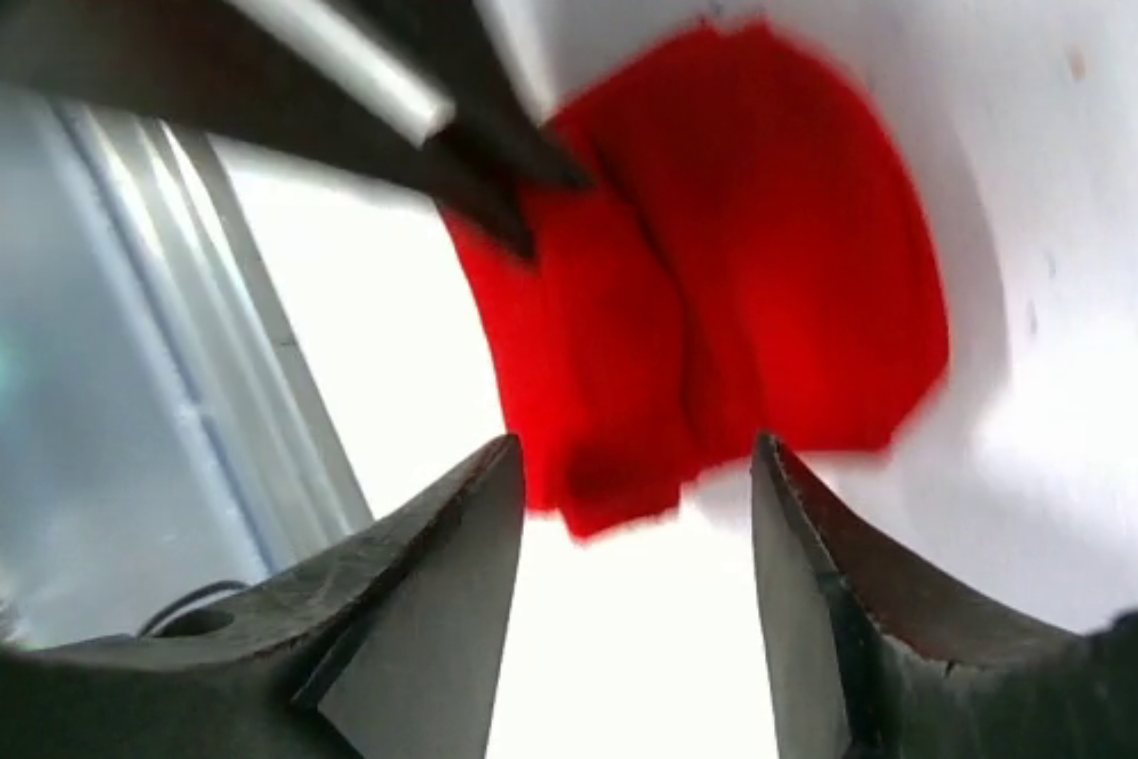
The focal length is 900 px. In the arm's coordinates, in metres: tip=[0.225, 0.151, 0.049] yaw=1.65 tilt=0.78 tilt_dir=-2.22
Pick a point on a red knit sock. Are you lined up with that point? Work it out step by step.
Red knit sock: at (741, 284)
Going straight down, the gripper lands at: (673, 433)
Offset right in the image: about 0.004 m
Offset up in the image: about 0.024 m
Image right, in the arm's axes = (cos(yaw), sin(yaw)) = (cos(1.65), sin(1.65)) = (-0.079, 0.997)
Image up, in the arm's axes = (-sin(yaw), cos(yaw)) = (-0.997, -0.079)
Move = offset right * image right + offset up * image up = 0.004 * (-0.079, 0.997) + 0.024 * (-0.997, -0.079) = (-0.024, 0.002) m
Goal = tip + move = (0.225, 0.151) + (-0.024, 0.002) = (0.201, 0.153) m
Length of the move = sqrt((-0.024)^2 + 0.002^2) = 0.024 m
Lined up (within 0.02 m)? 0.024 >= 0.02, so no
